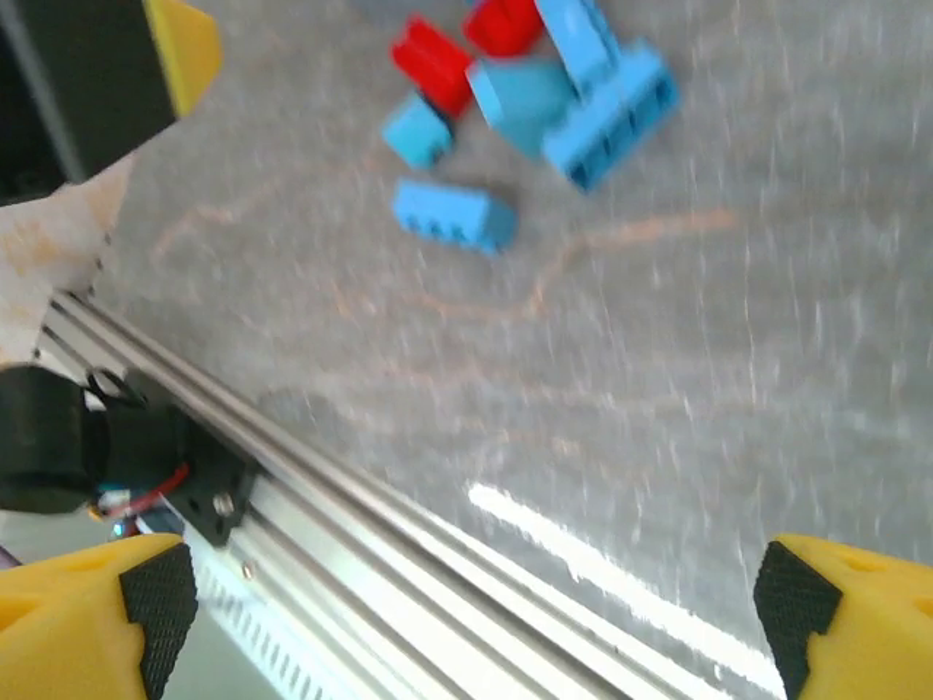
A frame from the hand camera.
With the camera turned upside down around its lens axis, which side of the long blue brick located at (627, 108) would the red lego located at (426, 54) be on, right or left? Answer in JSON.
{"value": "right"}
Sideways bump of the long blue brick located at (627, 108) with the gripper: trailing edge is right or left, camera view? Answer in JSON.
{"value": "left"}
